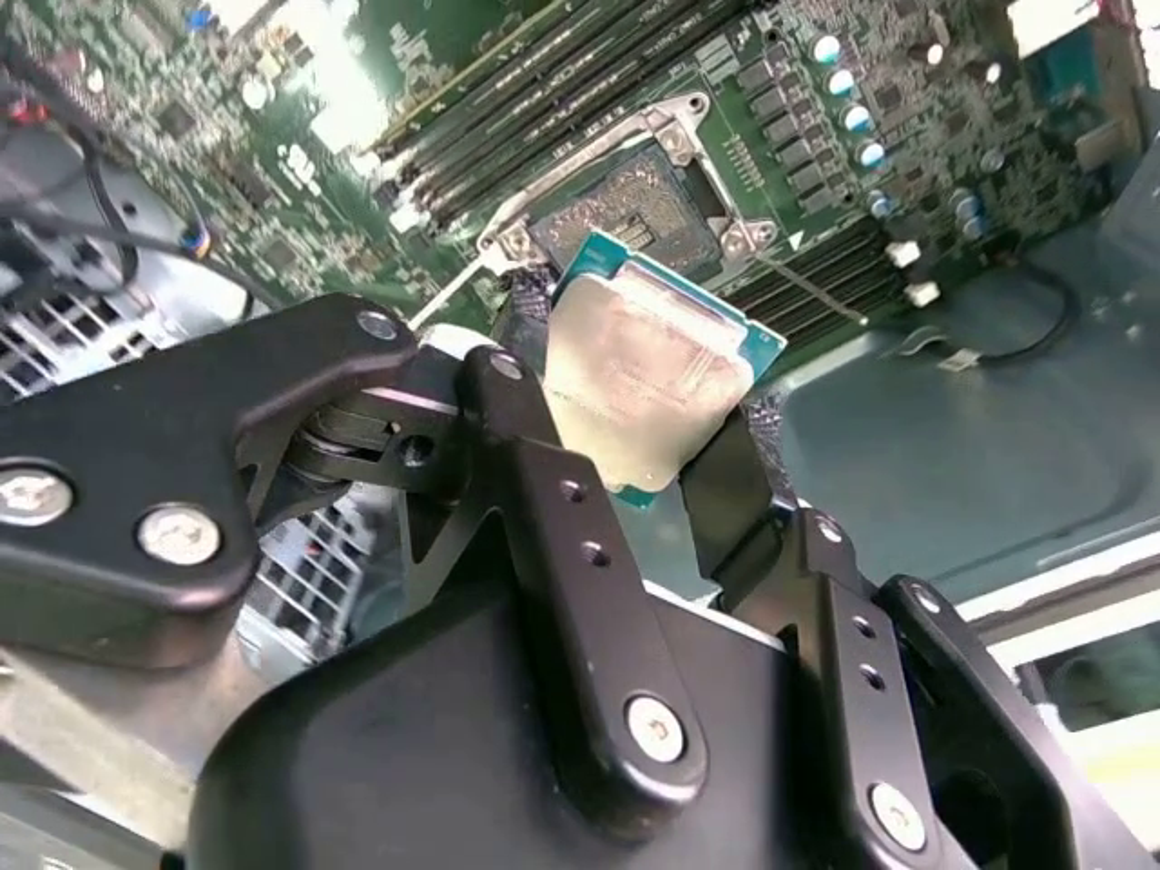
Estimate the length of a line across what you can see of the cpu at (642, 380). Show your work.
Real size ≈ 4.1 cm
Edges: (548, 325), (720, 426)
Size in pixels = √((720 − 548)² + (426 − 325)²) = 199 px
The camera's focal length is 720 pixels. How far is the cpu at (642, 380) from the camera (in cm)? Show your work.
Distance = focal length × real size ÷ size in pixels = 720 × 4.1 ÷ 199 = 14.8 cm
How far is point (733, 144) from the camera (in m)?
0.262
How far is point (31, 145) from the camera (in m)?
0.271
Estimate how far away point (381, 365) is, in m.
0.097
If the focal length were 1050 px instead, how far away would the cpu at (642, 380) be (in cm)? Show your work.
Distance = focal length × real size ÷ size in pixels = 1050 × 4.1 ÷ 199 = 21.6 cm
